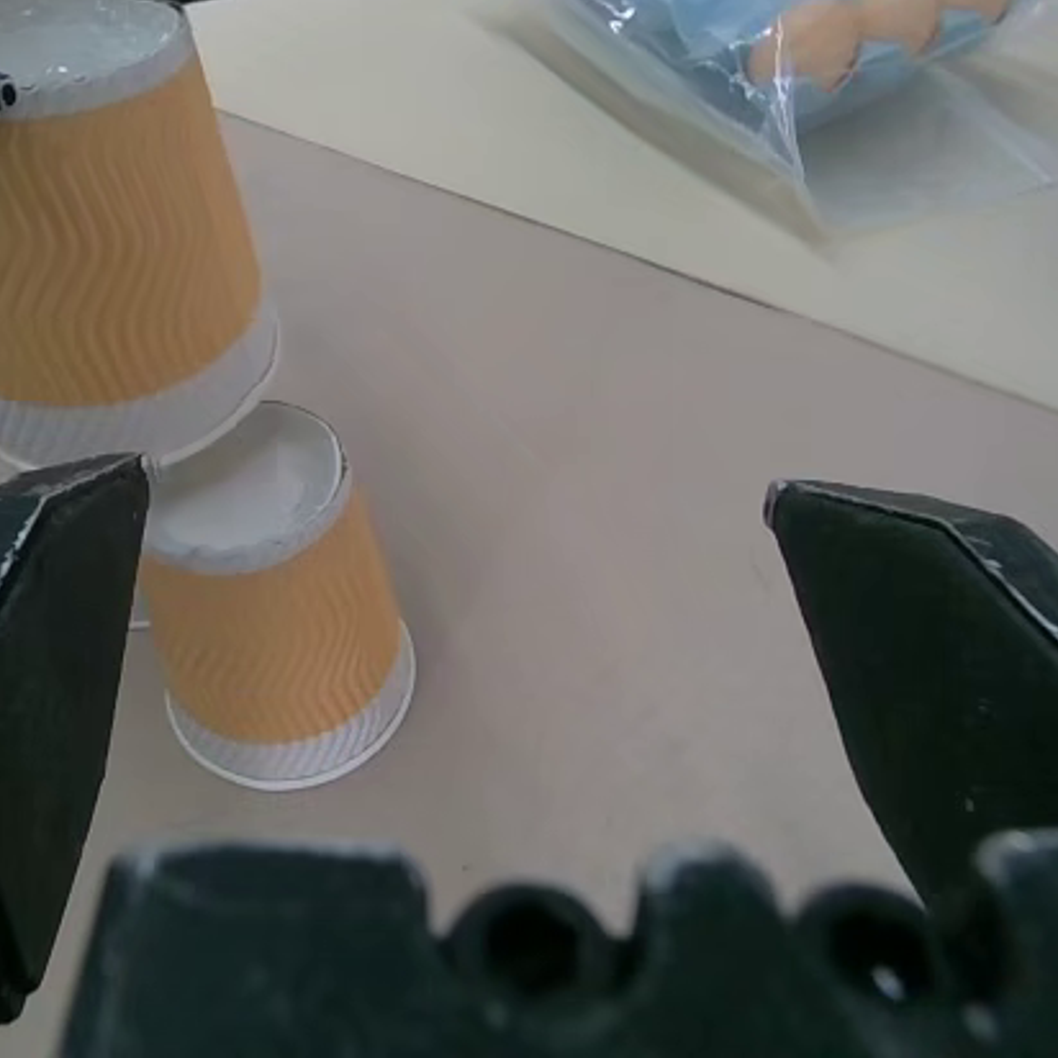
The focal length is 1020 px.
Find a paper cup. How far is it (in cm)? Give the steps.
Pixel: (283, 645)
Edges: (155, 639), (384, 563)
Apparent size = √((384 − 155)² + (639 − 563)²) = 241 px
True size ≈ 5.7 cm
Distance = focal length × true size ÷ apparent size = 1020 × 5.7 ÷ 241 = 24.1 cm
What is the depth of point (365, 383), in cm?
37.4
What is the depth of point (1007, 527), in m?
0.07
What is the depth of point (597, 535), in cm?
31.4
